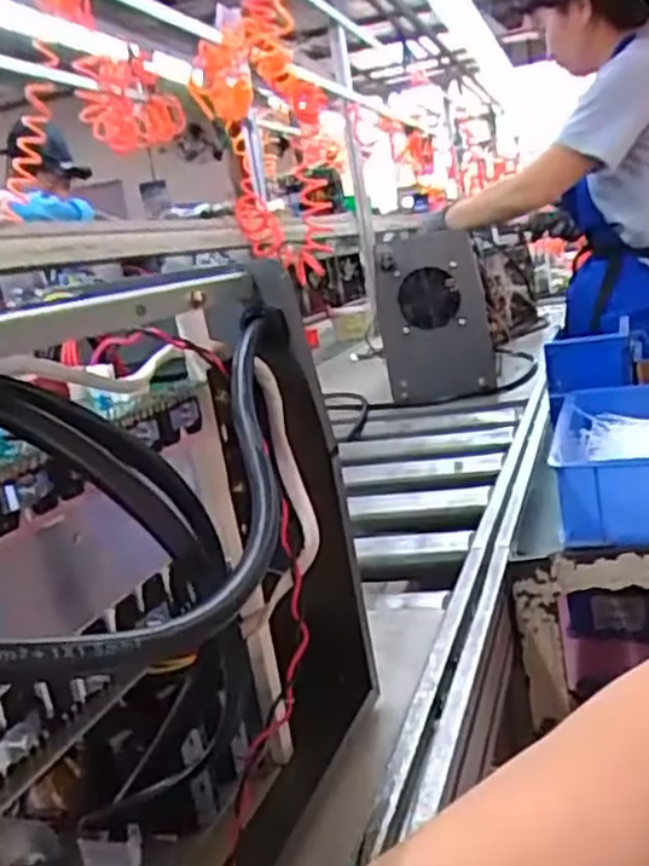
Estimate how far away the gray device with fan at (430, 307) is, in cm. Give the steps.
Edges: (417, 235), (448, 401)
Actual span ~ 30.6 cm
Apparent span = sqrt((448 - 417)**2 + (401 - 235)**2) = 169 px
Focal length ~ 830 px
Distance = focal length * actual span / apparent span = 830 * 30.6 / 169 = 150.3 cm
